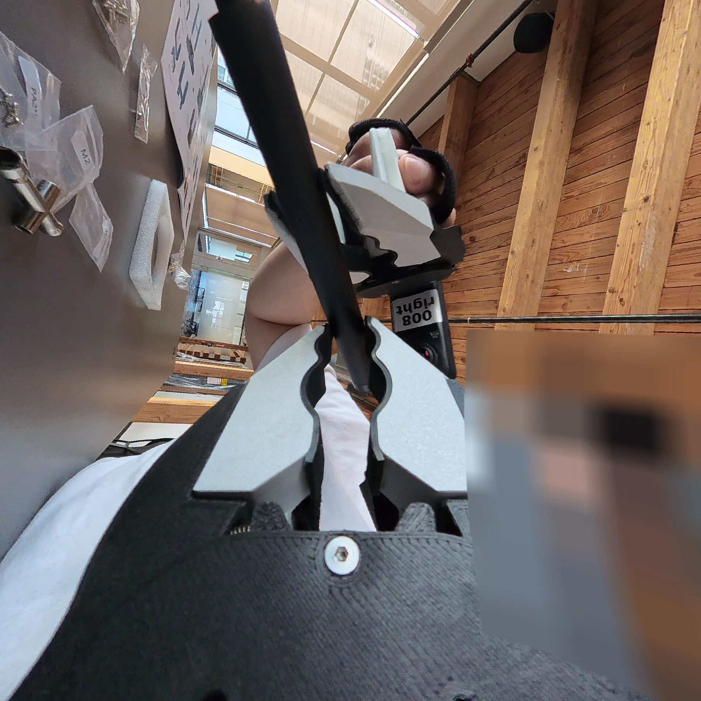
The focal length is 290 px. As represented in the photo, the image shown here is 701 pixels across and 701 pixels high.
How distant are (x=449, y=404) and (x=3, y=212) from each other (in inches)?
7.50

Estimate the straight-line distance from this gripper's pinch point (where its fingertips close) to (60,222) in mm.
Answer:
170

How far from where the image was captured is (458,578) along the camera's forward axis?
1.86 inches

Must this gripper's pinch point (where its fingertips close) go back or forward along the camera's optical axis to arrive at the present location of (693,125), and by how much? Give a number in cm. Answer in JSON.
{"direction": "forward", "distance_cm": 153.8}

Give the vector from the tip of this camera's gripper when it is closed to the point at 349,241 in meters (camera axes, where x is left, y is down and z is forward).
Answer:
(0.000, -0.052, 0.026)

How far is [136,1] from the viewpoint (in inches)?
7.64

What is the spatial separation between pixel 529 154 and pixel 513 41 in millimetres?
1306

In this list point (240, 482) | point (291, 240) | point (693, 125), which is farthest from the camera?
point (693, 125)

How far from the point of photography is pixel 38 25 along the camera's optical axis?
12.3 centimetres

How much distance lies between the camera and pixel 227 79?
4366mm

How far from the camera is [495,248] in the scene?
2837 mm

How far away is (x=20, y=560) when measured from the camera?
0.520ft

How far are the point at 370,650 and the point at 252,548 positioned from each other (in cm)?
2.3

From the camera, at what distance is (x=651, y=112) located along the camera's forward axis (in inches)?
65.17

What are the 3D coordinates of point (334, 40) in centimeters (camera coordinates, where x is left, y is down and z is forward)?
(18.9, -360.8, 342.1)

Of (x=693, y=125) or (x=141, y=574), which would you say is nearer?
(x=141, y=574)

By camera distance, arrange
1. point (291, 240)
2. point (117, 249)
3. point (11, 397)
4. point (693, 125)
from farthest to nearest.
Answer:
point (693, 125) > point (117, 249) > point (11, 397) > point (291, 240)

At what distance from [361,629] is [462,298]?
3.34 meters

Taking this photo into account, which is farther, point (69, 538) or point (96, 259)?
point (96, 259)

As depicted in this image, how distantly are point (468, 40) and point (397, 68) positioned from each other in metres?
0.90

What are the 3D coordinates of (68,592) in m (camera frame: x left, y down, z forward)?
(0.143, 0.123, 0.149)

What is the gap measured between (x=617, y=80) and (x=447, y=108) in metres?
1.69

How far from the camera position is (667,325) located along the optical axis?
5.450ft

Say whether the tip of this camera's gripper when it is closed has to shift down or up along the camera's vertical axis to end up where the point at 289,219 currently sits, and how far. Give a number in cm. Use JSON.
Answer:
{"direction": "up", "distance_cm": 3.2}

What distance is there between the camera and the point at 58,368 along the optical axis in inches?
7.41

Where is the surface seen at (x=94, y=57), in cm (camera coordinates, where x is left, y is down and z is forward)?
(14.7, -16.8, 16.9)

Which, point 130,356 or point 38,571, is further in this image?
point 130,356
